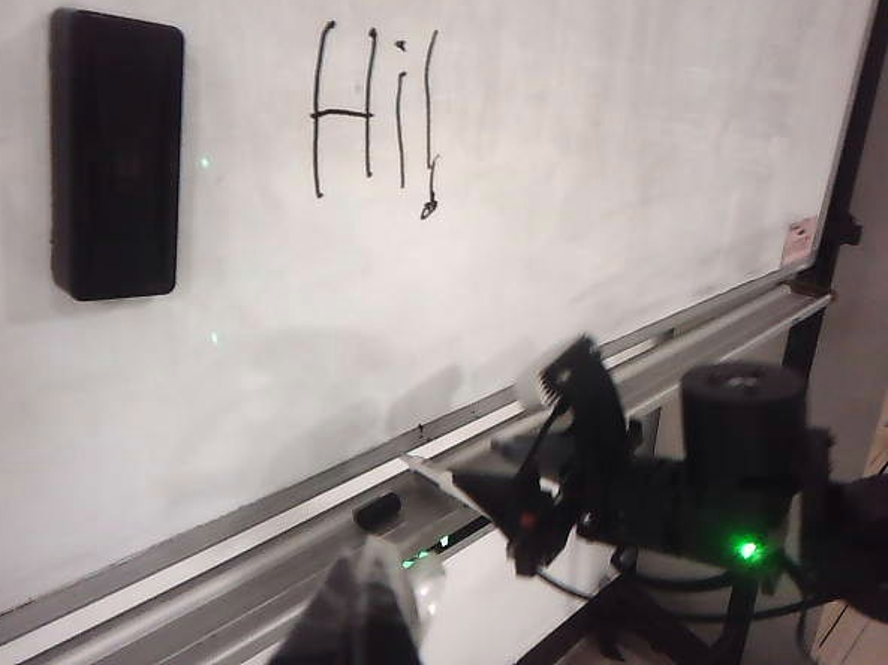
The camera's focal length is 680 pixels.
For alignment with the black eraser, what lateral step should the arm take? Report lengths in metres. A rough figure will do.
Left 0.13 m
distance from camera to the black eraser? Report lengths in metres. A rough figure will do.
0.30 m
